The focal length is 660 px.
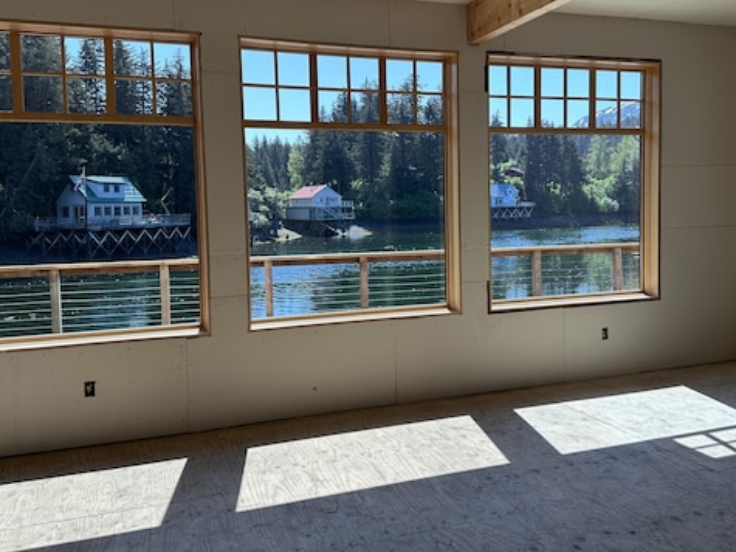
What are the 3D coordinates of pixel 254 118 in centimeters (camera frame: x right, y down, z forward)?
(-81, -113, 467)

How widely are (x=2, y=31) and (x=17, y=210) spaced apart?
50.2 inches

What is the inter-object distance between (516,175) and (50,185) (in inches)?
150

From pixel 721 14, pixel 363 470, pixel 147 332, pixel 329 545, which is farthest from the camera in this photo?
pixel 721 14

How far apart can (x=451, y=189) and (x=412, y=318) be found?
42.3 inches

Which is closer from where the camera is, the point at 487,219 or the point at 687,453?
the point at 687,453

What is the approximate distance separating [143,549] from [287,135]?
2.99 meters

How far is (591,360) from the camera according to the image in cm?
567

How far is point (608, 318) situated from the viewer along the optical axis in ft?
18.6

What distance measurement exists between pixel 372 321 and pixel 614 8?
3212 mm

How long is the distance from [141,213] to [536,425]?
326 centimetres

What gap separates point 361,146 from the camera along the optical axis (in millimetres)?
5771

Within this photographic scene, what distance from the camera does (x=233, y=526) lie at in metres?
3.26

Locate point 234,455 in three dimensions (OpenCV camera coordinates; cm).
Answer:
(-83, 111, 417)

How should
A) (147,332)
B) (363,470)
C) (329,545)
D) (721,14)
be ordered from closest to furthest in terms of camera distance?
(329,545), (363,470), (147,332), (721,14)

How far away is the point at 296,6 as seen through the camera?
15.2ft

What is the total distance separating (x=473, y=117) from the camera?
16.9ft

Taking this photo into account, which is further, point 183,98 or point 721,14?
point 721,14

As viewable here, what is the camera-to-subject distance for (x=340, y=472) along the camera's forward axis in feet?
12.7

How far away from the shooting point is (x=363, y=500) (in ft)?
11.5

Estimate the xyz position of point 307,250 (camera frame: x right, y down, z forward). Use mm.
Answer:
(-530, -228, 5795)

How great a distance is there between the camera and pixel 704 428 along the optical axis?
439cm

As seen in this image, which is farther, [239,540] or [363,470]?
[363,470]
